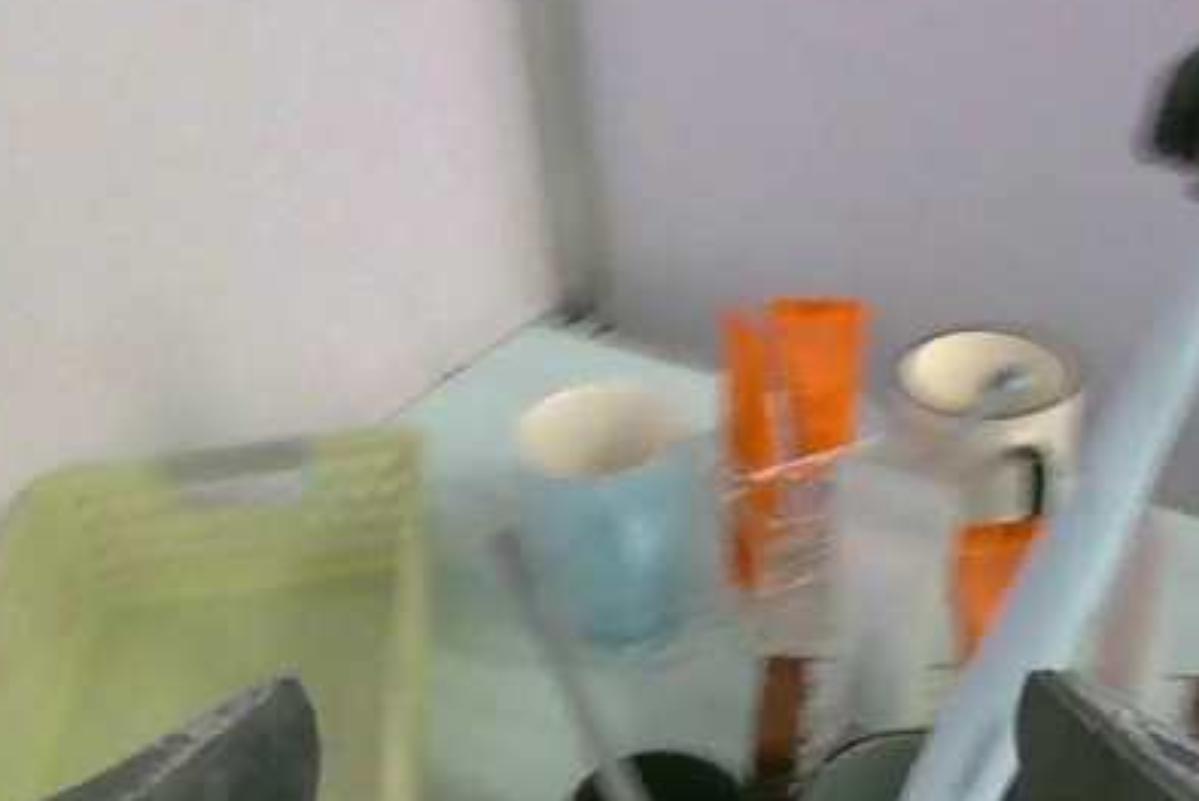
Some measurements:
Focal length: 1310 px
> the light blue mug how wide
Give it in cm. Return JSON.
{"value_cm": 8.6}
> What's the camera's distance to the light blue mug? Give it in cm. Return JSON.
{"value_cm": 59.6}
